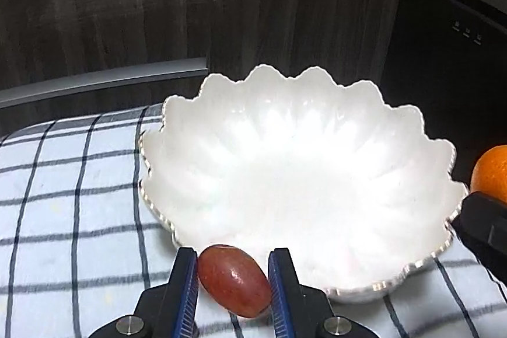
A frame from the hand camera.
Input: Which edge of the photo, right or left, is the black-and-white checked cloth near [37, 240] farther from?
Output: right
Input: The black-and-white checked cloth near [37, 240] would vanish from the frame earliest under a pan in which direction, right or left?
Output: right
